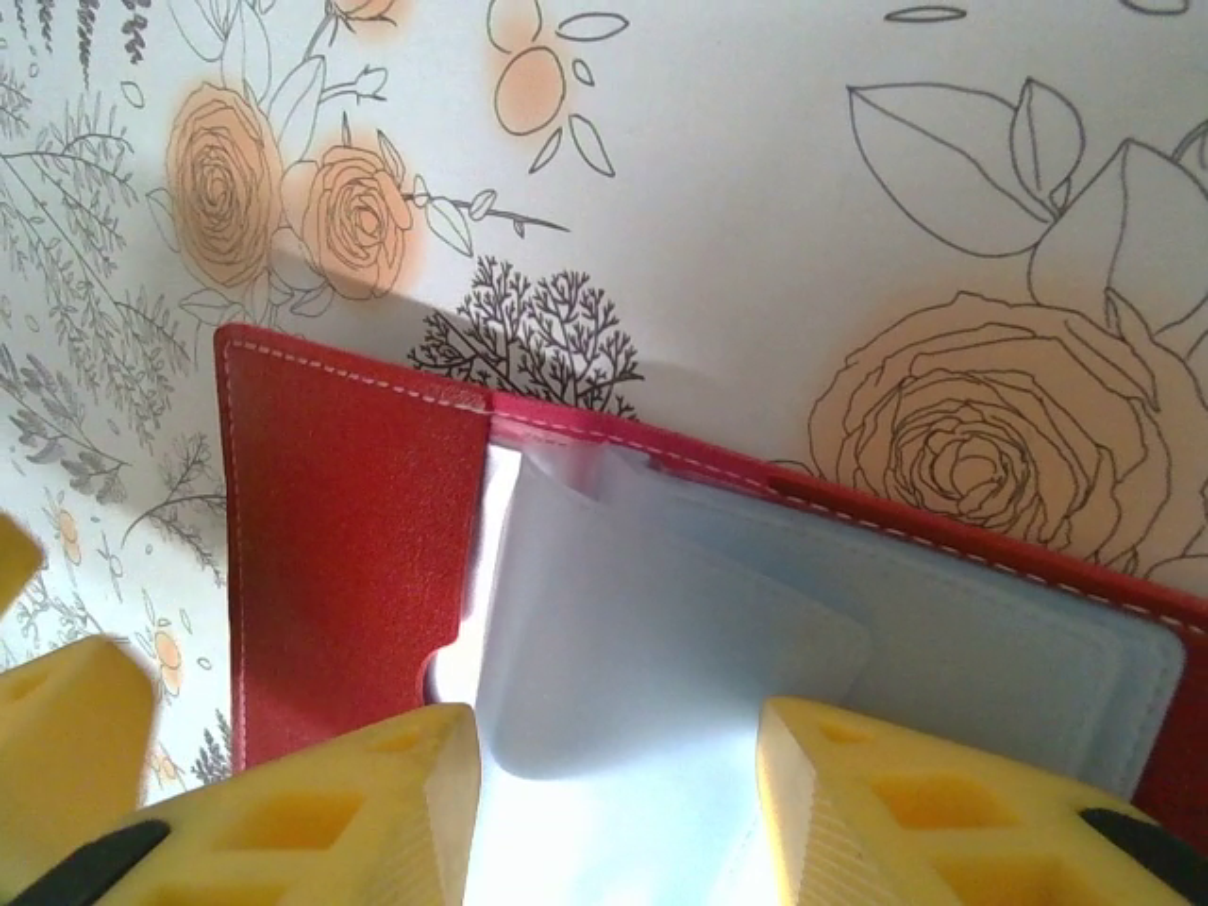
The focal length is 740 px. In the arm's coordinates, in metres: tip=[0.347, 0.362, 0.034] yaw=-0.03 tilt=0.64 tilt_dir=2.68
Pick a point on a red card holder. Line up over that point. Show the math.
Red card holder: at (353, 453)
Going straight down, the gripper lands at: (648, 707)
Gap right in the image ≈ -0.055 m
Gap up in the image ≈ 0.029 m
Image right, in the arm's axes = (cos(yaw), sin(yaw)) = (cos(-0.03), sin(-0.03)) = (1.000, -0.030)
Image up, in the arm's axes = (-sin(yaw), cos(yaw)) = (0.030, 1.000)
Move = gap right · image right + gap up · image up = -0.055 · (1.000, -0.030) + 0.029 · (0.030, 1.000) = (-0.054, 0.031) m
Goal = tip + move = (0.347, 0.362) + (-0.054, 0.031) = (0.293, 0.393) m
Length of the move = √((-0.054)² + 0.031²) = 0.062 m
Lined up before moving (within 0.02 m)? 0.062 ≥ 0.02, so no
